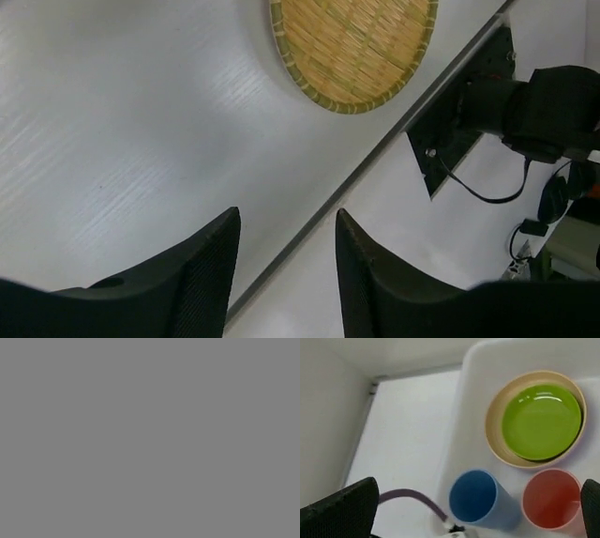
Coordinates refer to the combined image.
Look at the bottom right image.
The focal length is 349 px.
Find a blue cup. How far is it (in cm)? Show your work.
Pixel: (480, 497)
Opposite edges: (457, 479), (506, 530)
Size in pixels = √((506 - 457)² + (530 - 479)²) = 71 px
Physical size ≈ 12.1 cm
Depth = focal length · physical size / size in pixels = 349 · 12.1 / 71 = 59.5 cm
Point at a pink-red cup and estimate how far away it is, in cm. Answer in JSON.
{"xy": [552, 499], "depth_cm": 50.3}
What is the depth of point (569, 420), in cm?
62.3
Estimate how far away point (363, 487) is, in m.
0.133
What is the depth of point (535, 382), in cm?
68.0
